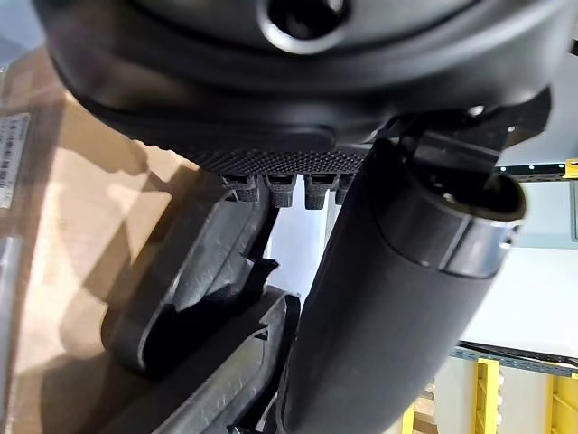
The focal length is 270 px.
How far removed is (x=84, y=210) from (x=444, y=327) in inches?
8.67

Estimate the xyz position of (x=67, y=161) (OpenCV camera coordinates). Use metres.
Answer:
(-0.158, -0.045, 0.181)

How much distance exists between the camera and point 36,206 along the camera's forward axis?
18.2cm

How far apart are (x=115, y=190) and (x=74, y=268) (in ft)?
0.192

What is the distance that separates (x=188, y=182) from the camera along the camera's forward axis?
0.250 metres

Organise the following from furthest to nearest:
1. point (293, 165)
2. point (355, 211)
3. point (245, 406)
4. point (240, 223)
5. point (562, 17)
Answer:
1. point (240, 223)
2. point (245, 406)
3. point (293, 165)
4. point (355, 211)
5. point (562, 17)

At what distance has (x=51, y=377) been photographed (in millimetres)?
176

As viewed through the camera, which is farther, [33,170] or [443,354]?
[33,170]

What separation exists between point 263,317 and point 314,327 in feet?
0.673

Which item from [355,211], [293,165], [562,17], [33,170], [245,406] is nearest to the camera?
[562,17]

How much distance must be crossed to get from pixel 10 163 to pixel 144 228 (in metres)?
0.107

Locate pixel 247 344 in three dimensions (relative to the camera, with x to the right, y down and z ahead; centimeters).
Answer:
(-4.9, 10.1, 23.9)

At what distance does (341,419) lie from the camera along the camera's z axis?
0.284 feet

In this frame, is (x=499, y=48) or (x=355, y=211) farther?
(x=355, y=211)

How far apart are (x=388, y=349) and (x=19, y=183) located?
26.7 cm

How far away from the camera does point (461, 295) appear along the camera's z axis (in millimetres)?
63

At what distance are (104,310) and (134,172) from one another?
0.103 meters

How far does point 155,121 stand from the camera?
0.061m

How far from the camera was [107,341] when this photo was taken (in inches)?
7.96

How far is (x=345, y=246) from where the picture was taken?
0.069m

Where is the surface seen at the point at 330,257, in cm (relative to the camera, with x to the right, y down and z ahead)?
(0.7, 0.8, 7.5)

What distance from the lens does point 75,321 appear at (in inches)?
7.23

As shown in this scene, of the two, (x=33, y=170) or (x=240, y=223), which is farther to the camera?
(x=240, y=223)
